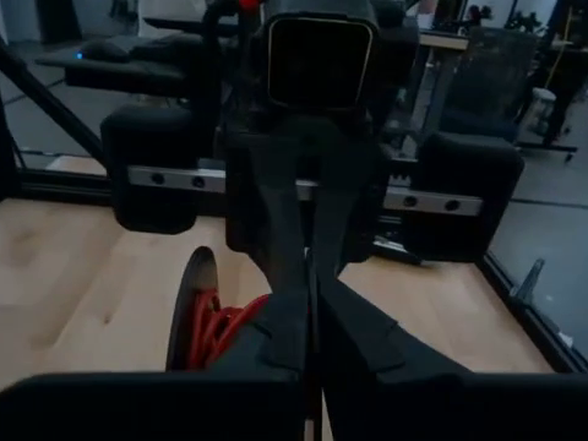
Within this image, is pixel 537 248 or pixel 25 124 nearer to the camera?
pixel 537 248

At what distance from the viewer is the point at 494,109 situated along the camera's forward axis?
2889 millimetres

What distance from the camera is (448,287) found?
0.547m

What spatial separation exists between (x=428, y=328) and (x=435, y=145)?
338mm

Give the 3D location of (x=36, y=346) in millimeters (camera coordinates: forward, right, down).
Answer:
(365, -248, 120)

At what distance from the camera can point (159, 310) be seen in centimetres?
42.9

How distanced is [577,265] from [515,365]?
7.461 ft

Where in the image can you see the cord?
(223,325)

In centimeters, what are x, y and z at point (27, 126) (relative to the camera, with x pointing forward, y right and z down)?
(285.1, -199.6, -70.2)

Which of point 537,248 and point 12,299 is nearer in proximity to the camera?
point 12,299

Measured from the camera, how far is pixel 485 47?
9.610ft

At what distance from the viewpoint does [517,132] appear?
2.822 metres

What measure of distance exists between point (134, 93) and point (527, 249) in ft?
7.495

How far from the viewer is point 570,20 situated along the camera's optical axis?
10.840 feet

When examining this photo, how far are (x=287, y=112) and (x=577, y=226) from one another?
3.141 meters

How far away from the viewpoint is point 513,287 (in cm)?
52.9

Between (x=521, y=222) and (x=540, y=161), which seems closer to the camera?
(x=521, y=222)

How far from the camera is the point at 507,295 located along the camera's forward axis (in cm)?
52.5
